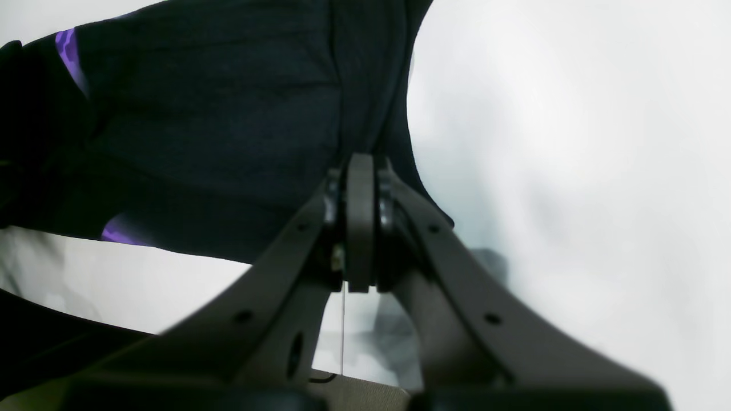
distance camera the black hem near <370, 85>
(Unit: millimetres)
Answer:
roughly 187 millimetres
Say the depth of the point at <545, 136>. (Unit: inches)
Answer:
roughly 6.9 inches
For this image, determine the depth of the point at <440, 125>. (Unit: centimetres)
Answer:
roughly 18.8 centimetres
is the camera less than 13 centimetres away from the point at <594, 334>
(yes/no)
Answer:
no
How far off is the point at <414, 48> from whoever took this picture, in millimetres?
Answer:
roughly 186 millimetres
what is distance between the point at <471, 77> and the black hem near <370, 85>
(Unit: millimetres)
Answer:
roughly 58 millimetres
